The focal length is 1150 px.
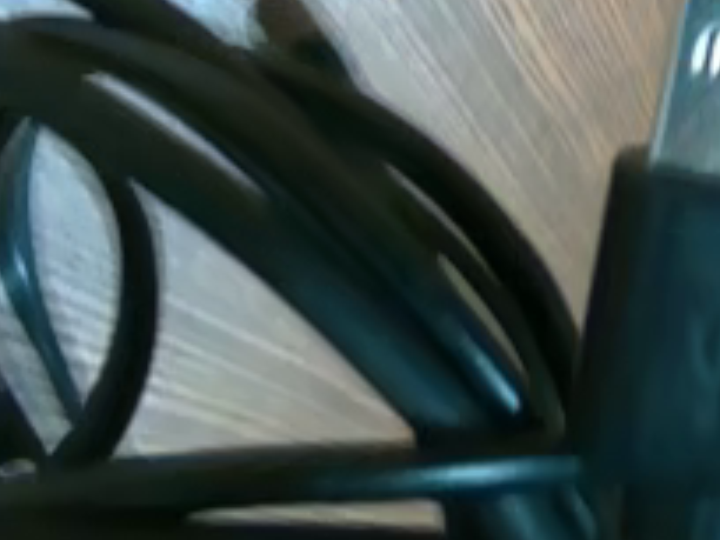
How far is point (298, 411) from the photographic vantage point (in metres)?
0.42

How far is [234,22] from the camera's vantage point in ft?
0.91

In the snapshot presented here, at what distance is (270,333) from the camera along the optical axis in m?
0.38

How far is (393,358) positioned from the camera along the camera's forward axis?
9.0 centimetres

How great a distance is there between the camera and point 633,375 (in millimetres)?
77

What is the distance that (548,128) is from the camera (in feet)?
1.25

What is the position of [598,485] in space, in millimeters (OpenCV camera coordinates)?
(17, 15, 80)

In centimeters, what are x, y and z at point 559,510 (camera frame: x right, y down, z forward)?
(1.5, 1.7, 8.2)

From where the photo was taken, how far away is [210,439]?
405 mm

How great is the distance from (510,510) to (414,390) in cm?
1.2

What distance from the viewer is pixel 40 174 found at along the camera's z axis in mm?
281

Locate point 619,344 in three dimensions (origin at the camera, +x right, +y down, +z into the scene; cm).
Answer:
(1.8, 0.5, 7.7)

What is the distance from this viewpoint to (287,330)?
387mm
